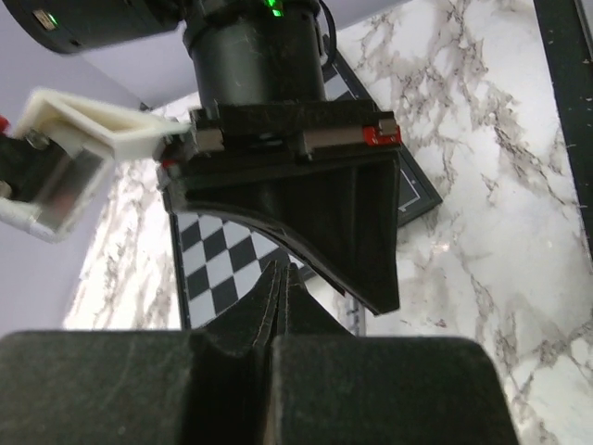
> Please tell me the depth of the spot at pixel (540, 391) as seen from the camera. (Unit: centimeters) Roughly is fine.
25 cm
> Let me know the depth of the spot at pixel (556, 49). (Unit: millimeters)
342 mm
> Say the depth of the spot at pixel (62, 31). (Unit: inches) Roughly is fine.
7 in
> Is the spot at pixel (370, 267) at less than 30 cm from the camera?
Yes
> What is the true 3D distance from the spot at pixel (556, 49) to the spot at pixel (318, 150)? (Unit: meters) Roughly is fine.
0.34 m
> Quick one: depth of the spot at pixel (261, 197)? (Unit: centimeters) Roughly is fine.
14 cm
